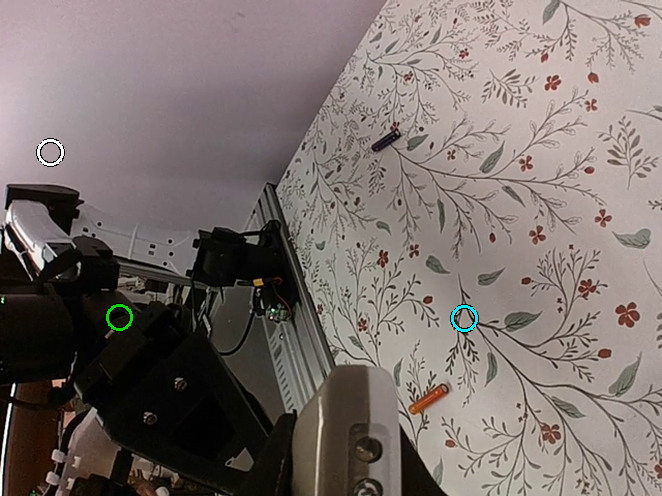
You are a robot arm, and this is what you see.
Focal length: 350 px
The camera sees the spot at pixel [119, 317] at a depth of 19 centimetres.
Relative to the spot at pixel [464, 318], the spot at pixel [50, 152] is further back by 25 centimetres.
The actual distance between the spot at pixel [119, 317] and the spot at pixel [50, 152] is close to 59 centimetres.
